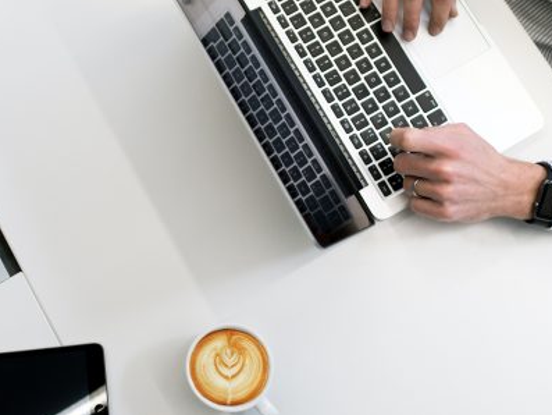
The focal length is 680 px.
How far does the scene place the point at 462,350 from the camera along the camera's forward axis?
2.61ft

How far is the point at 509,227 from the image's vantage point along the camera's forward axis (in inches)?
32.1

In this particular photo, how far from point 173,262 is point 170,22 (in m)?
0.30

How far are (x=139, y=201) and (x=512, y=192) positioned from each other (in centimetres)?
42

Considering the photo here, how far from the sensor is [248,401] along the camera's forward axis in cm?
72

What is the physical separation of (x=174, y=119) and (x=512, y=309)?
0.45 m

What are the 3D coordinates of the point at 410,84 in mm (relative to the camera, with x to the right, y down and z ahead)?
(154, -141, 785)

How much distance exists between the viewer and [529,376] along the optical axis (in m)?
0.80

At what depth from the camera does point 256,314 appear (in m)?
0.79

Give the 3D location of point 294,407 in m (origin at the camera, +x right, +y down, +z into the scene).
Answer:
(0.02, 0.22, 0.78)

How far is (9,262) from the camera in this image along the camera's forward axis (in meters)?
0.84

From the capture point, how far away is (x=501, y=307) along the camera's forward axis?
2.63 feet

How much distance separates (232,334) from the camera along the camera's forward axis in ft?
2.45

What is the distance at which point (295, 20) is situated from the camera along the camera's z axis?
79 centimetres

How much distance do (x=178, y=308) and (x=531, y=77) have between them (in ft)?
1.65

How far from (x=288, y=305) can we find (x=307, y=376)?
0.26 ft

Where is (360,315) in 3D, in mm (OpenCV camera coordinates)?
(95, 121, 796)

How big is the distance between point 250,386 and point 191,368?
0.21 feet
